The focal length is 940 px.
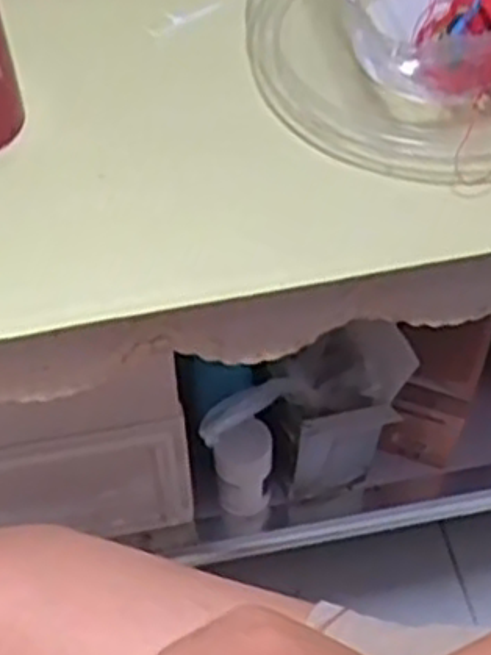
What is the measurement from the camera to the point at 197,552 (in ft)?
2.70

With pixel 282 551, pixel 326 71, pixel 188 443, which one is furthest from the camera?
pixel 282 551

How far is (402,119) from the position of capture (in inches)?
22.70

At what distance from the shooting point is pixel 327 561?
0.90m

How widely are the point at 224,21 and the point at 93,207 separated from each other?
0.16 meters

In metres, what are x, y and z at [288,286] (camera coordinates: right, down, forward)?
(0.022, -0.021, 0.512)

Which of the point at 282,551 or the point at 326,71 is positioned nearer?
the point at 326,71

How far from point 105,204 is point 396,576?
0.55m

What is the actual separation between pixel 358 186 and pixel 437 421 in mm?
307

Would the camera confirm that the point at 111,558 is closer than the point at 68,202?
Yes

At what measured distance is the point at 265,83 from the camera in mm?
595

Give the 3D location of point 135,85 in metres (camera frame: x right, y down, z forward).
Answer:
(-0.068, -0.145, 0.592)

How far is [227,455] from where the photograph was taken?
75.6 cm

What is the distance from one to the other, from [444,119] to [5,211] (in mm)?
263

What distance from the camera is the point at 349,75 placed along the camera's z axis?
60.0cm

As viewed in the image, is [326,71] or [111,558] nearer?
[111,558]

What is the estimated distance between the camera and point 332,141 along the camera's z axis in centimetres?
56.8

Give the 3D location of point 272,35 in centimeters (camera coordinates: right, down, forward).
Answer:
(1.5, -17.5, 60.2)

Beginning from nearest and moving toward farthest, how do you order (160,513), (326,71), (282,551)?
1. (326,71)
2. (160,513)
3. (282,551)

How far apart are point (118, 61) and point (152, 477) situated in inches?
11.89

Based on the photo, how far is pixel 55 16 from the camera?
0.62 meters

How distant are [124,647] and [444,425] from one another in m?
0.44

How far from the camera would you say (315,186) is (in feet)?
1.82
